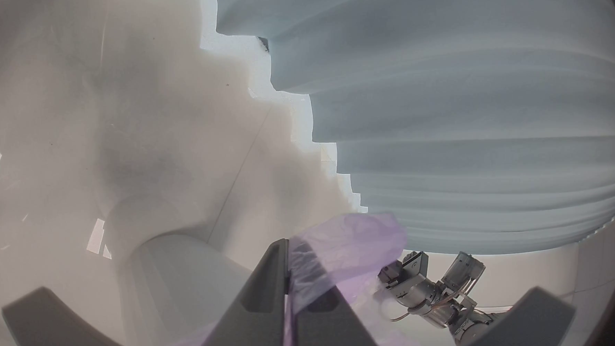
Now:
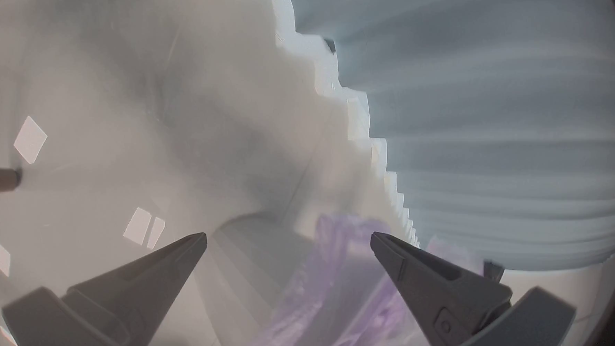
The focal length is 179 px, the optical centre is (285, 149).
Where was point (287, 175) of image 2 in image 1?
[212, 191]
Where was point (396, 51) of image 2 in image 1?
[330, 48]
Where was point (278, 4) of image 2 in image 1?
[205, 2]
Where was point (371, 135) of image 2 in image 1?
[315, 139]
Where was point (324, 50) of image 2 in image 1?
[259, 50]
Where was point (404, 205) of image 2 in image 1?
[362, 203]
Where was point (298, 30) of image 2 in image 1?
[218, 29]
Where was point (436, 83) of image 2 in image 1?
[381, 81]
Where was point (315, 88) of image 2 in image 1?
[246, 92]
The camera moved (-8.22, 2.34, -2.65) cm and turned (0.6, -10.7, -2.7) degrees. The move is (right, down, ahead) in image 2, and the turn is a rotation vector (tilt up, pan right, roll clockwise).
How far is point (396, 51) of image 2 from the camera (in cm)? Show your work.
Same point in image 1: (330, 48)
Lens distortion: too large to triangulate
Estimated depth ~ 30.3 cm
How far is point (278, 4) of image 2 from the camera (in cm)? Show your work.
Same point in image 1: (205, 2)
Lens distortion: too large to triangulate
Estimated depth ~ 34.8 cm
